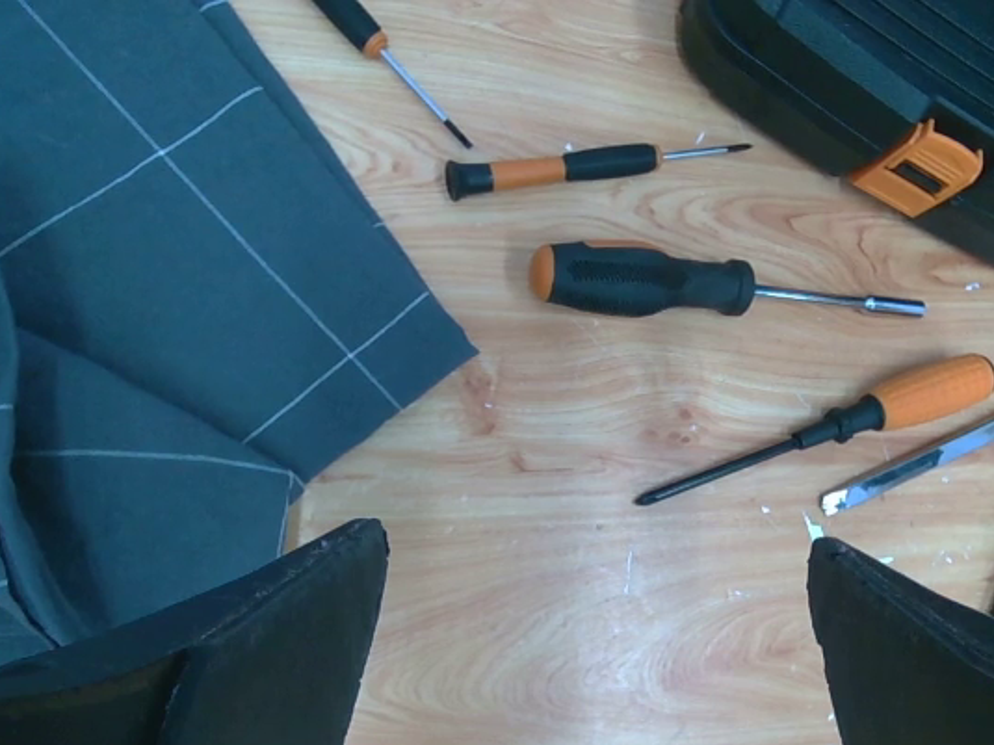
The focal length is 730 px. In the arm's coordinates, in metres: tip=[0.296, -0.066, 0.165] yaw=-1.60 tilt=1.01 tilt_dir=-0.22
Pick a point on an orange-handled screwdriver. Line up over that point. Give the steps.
Orange-handled screwdriver: pixel (612, 162)
Going straight down, the gripper lands at: (488, 535)
Error right in the image ≈ 0.043 m
Error up in the image ≈ 0.159 m
Image right, in the arm's axes = (cos(yaw), sin(yaw)) = (cos(-1.60), sin(-1.60)) = (-0.029, -1.000)
Image up, in the arm's axes = (-sin(yaw), cos(yaw)) = (1.000, -0.029)
Move = error right × image right + error up × image up = 0.043 × (-0.029, -1.000) + 0.159 × (1.000, -0.029) = (0.158, -0.048) m
New position = tip + move = (0.296, -0.066) + (0.158, -0.048) = (0.454, -0.114) m
Distance to move = √(0.158² + (-0.048)²) = 0.165 m
Lined up before moving (within 0.02 m)? 0.165 ≥ 0.02, so no
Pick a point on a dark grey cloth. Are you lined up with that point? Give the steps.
Dark grey cloth: pixel (210, 316)
Going straight down, the gripper lands at: (488, 535)
Error right in the image ≈ -0.106 m
Error up in the image ≈ 0.077 m
Image right, in the arm's axes = (cos(yaw), sin(yaw)) = (cos(-1.60), sin(-1.60)) = (-0.029, -1.000)
Image up, in the arm's axes = (-sin(yaw), cos(yaw)) = (1.000, -0.029)
Move = error right × image right + error up × image up = -0.106 × (-0.029, -1.000) + 0.077 × (1.000, -0.029) = (0.080, 0.104) m
New position = tip + move = (0.296, -0.066) + (0.080, 0.104) = (0.376, 0.038) m
Distance to move = √(0.080² + 0.104²) = 0.131 m
Lined up (within 0.02 m)? 0.131 ≥ 0.02, so no
